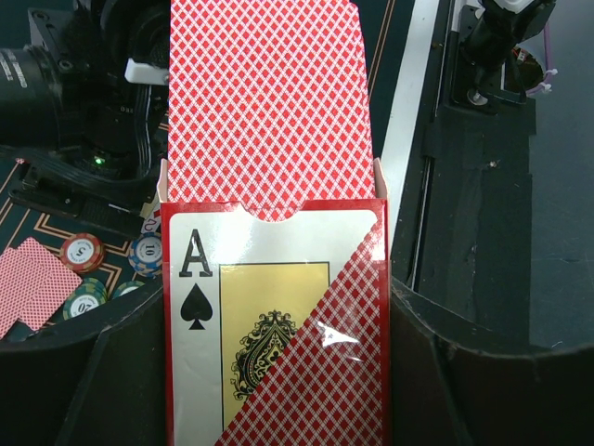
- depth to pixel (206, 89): 11.1 cm
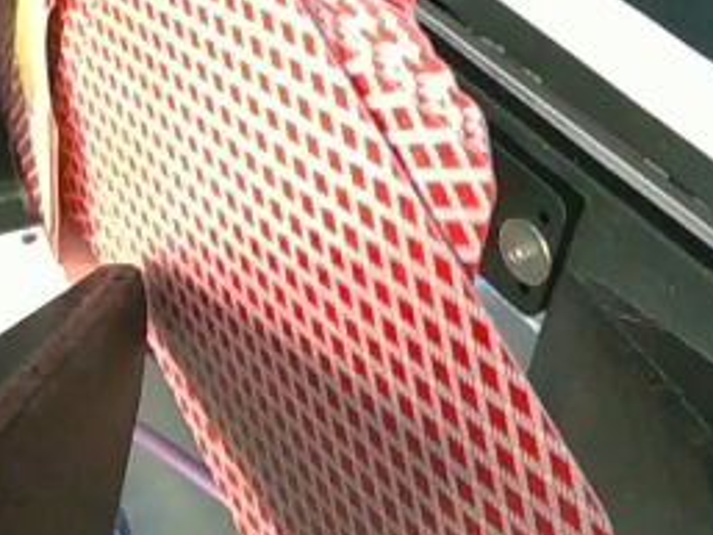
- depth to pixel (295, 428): 12.4 cm
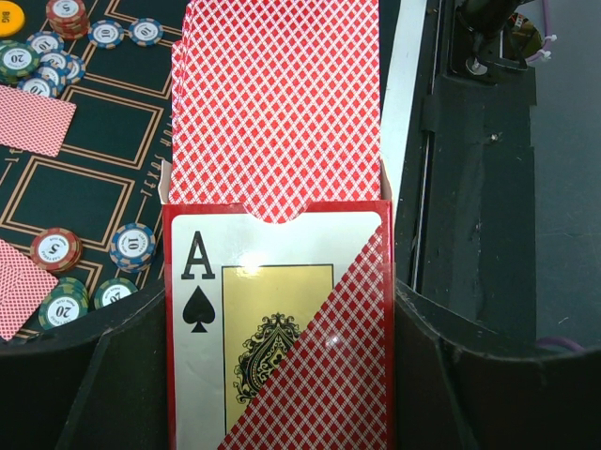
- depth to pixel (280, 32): 12.1 cm
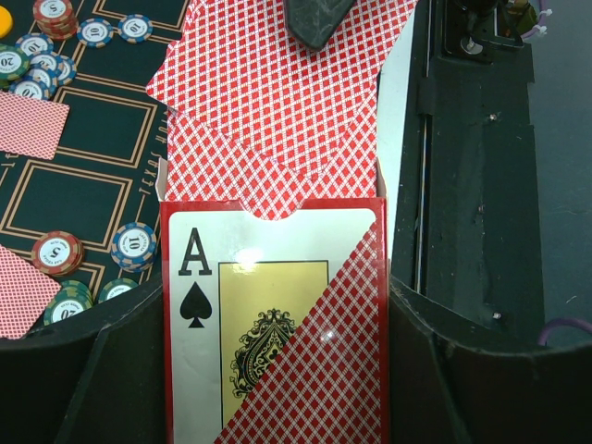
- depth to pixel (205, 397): 8.5 cm
